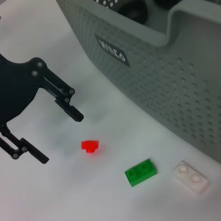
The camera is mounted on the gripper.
What's the distance from my viewpoint to the small red block at <89, 146>? Roughly is fine. Say it as you would aloud. Three hundred thirty-four millimetres.
Is it the case that pixel <107, 127> is closer to the camera than pixel <96, 11>? Answer yes or no. No.
By what amount is pixel <71, 147> deeper than pixel <119, 197>? Roughly is fine. Say it as you would aloud. Fifty-nine millimetres.
how much further back is pixel <220, 201> compared to pixel <204, 60>
Roughly is fine. Say it as you would aloud. Ninety-four millimetres.
Is pixel <103, 41> less than 400 millimetres away from where the picture was taken? Answer yes or no. Yes.
